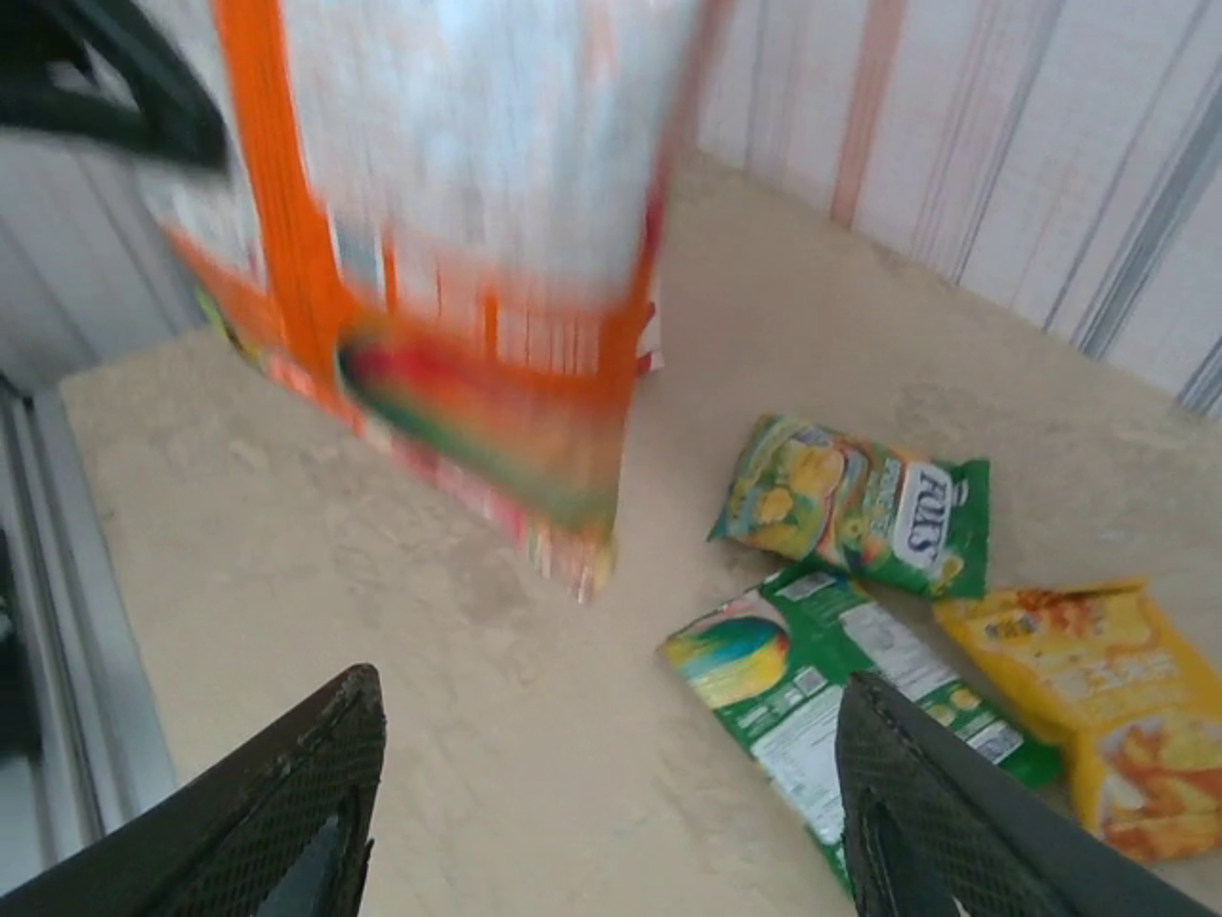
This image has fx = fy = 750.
> If two balls were rolled at equal speed straight from the camera, one to the orange foil snack packet seen at (x=422, y=247) and one to the yellow packet seen at (x=1096, y=673), which object would be hit later, the orange foil snack packet seen at (x=422, y=247) or the yellow packet seen at (x=1096, y=673)?
the yellow packet
> Would a coin placed midway between the orange foil snack packet seen at (x=422, y=247) and the yellow packet seen at (x=1096, y=673) be on the right of the yellow packet seen at (x=1096, y=673) in the photo?
no
> If the image were wrongly displayed as its mirror image, which way would one look from the yellow packet seen at (x=1096, y=673) to find the orange foil snack packet seen at (x=422, y=247), left or right?
right
> If a sonar at the camera pinged, whose echo would come back last, the orange foil snack packet seen at (x=422, y=247) or the green packet seen at (x=892, y=516)?
the green packet
